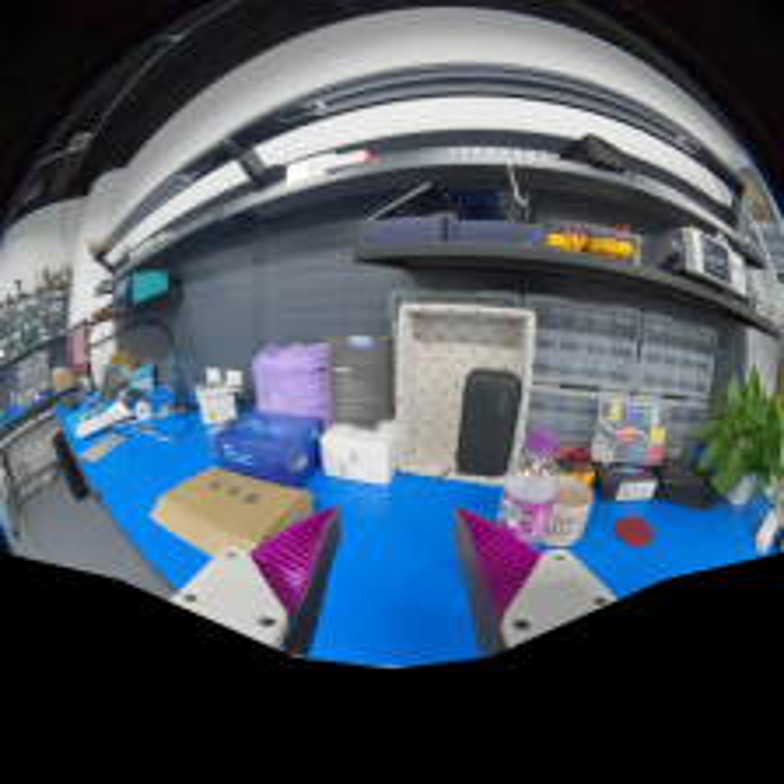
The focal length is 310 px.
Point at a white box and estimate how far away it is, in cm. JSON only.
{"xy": [355, 453], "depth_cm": 60.2}
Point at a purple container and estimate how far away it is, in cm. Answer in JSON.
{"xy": [295, 379], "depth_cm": 68.9}
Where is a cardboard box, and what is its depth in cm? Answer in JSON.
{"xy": [229, 505], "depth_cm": 40.5}
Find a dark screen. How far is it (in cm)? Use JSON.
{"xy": [488, 421], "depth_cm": 55.8}
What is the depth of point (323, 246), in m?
0.840
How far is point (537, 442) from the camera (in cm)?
26.4
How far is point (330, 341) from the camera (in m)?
0.629
